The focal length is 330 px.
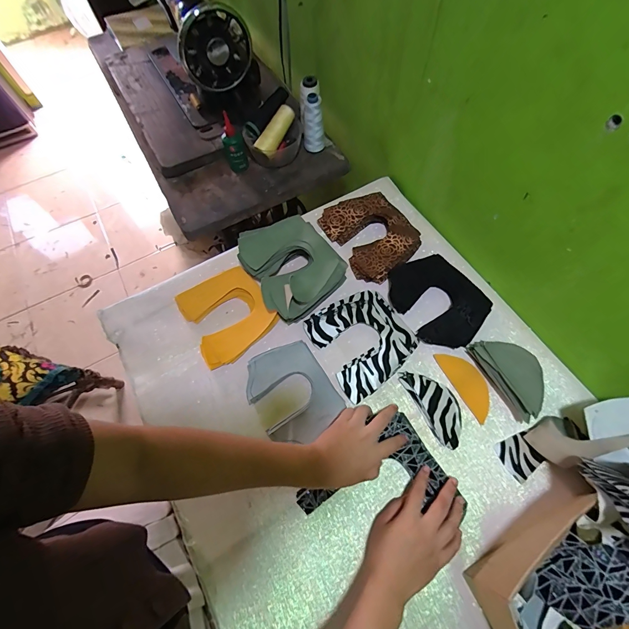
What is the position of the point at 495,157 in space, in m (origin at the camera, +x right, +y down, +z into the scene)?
(0.254, -0.220, 0.463)

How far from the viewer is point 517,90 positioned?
0.392 metres

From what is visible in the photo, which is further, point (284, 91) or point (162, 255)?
point (162, 255)

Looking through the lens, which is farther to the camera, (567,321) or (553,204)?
(567,321)

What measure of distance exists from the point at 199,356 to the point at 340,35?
64.6cm

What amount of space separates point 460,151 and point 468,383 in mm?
354

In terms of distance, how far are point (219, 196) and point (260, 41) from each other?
2.300ft

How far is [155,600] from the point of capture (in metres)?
0.276

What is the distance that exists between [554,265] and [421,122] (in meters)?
0.309

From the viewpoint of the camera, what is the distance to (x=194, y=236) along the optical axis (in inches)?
26.93

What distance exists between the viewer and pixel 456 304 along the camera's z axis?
0.531 meters

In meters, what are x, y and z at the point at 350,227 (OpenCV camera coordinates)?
(0.067, -0.163, 0.619)

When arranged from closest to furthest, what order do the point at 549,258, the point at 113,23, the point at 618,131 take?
the point at 618,131, the point at 549,258, the point at 113,23

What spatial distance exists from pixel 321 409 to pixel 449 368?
0.207 m

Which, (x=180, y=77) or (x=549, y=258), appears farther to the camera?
(x=180, y=77)

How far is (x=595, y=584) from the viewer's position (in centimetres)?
32.9

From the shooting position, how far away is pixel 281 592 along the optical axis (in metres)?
0.408

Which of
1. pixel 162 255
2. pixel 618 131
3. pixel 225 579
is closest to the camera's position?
pixel 618 131

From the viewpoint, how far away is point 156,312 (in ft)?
1.907

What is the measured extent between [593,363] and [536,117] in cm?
33.5

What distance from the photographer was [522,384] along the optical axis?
1.516 feet

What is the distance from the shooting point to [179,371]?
1.762 ft

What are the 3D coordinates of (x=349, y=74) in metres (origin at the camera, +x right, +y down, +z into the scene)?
(0.071, -0.481, 0.663)
